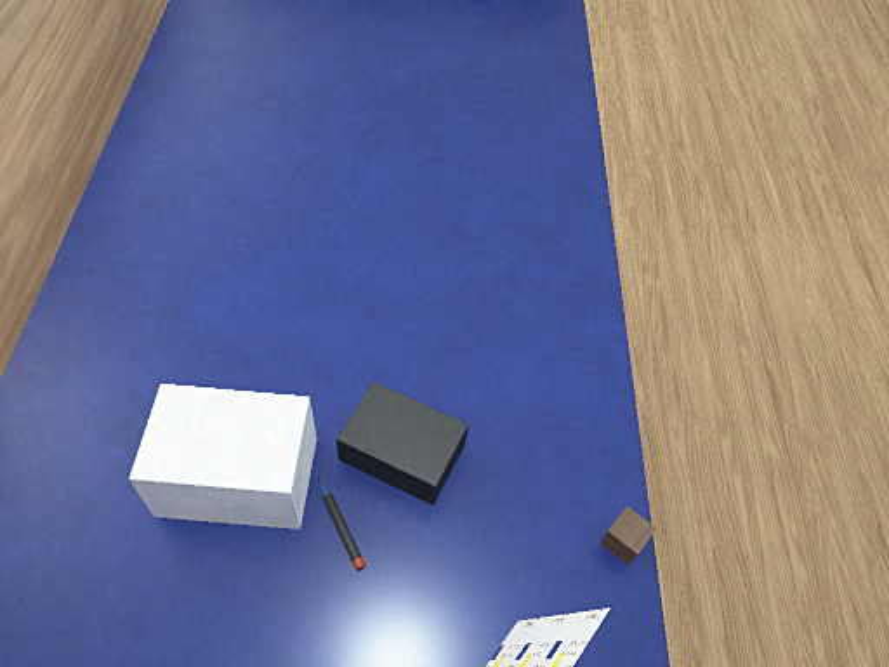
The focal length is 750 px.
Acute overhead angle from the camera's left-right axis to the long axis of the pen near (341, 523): 62 deg
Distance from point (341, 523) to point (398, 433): 9.1 centimeters
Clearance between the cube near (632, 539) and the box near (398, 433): 14.5 centimeters
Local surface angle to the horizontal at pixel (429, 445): 0 deg
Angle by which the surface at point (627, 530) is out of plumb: 89 deg
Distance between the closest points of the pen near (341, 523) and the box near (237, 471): 0.8 centimeters
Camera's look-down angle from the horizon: 55 deg
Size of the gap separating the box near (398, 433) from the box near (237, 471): 2.3 centimeters
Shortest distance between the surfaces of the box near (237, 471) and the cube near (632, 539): 26.2 centimeters
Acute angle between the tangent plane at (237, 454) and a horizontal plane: 0 deg
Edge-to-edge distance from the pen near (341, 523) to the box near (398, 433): 2.5 centimeters
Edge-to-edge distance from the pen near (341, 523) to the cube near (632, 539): 20.5 centimeters
